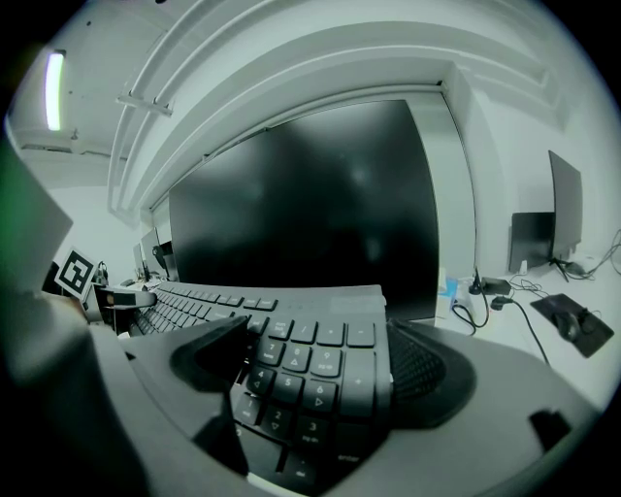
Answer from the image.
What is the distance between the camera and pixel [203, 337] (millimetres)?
Pixel [203, 337] appears at a camera distance of 48 millimetres.
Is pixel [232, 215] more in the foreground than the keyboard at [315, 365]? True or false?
false
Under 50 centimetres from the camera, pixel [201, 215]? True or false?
true
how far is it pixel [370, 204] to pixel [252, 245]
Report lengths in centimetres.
The vector from pixel [370, 204] to pixel [252, 245] has a length of 17.8 centimetres.
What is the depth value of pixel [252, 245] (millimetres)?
Seen from the camera, pixel [252, 245] lies at a depth of 219 millimetres.
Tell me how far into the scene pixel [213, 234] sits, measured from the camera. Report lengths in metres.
The depth of pixel [213, 234] is 0.242 metres.
